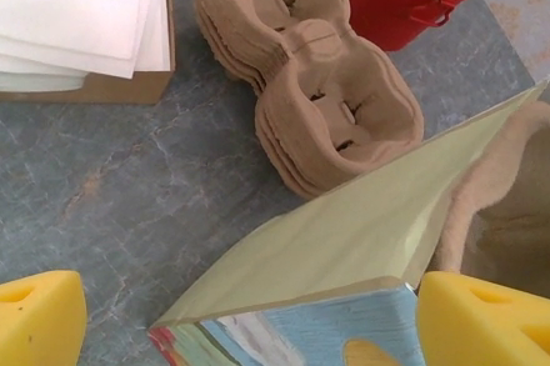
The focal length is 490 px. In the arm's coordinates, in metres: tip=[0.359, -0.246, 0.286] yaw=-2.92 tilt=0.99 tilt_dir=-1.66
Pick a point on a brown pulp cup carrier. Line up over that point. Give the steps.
Brown pulp cup carrier: pixel (338, 111)
Where the gripper would land: (77, 342)
Gap right in the image ≈ 0.171 m
Gap up in the image ≈ 0.171 m
Image right, in the arm's axes = (cos(yaw), sin(yaw)) = (cos(-2.92), sin(-2.92)) = (-0.976, -0.220)
Image up, in the arm's axes = (-sin(yaw), cos(yaw)) = (0.220, -0.976)
Move = gap right · image right + gap up · image up = 0.171 · (-0.976, -0.220) + 0.171 · (0.220, -0.976) = (-0.129, -0.205) m
Target = tip + move = (0.359, -0.246) + (-0.129, -0.205) = (0.230, -0.451) m
Distance to move = √((-0.129)² + (-0.205)²) = 0.242 m
Already lined up (within 0.02 m)? 0.242 ≥ 0.02, so no
